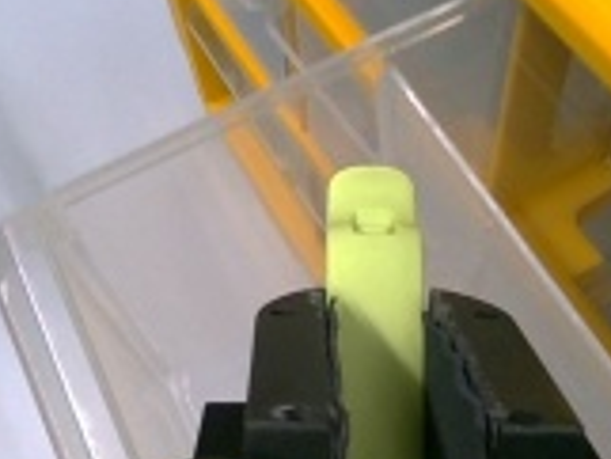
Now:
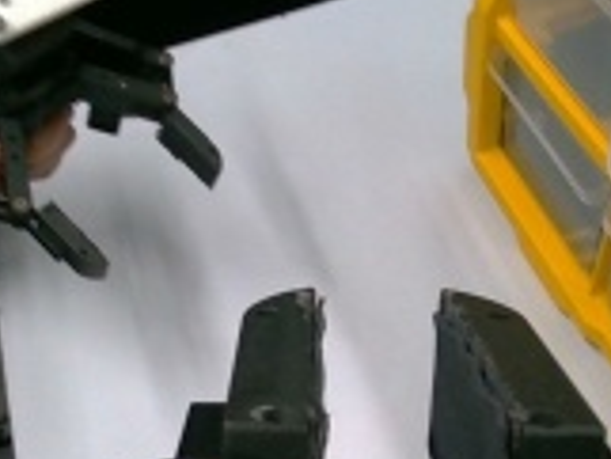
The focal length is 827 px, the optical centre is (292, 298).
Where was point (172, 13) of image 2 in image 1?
out of view
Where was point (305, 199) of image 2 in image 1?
[44, 170]
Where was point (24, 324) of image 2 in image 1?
out of view
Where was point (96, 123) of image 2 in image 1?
out of view
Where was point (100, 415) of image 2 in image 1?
out of view
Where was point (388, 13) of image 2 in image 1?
out of view
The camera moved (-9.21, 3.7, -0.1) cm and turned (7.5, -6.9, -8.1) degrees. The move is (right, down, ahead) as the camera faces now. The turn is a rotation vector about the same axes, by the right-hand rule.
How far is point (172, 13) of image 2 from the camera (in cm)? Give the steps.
Match in image 1: out of view, so can't triangulate
Depth by eye ≈ 102.7 cm
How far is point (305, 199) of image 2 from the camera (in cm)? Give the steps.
Match in image 1: (44, 170)
Lens distortion: small
Corrected for the turn = (44, 170) rotated by (-7.5, 6.9, 8.1) degrees = (164, 256)
Parallax in x = 164 - 305 = -141 px
Pixels from centre = 164 - 292 = -128 px
Depth = (focal length * move right - pixels from centre * move ahead) / parallax = (827 * (-9.21) - (-128) * (-0.1)) / (-141) = (-7616.67 - 12.8) / (-141) = -7629.47 / (-141) = 54.1 cm
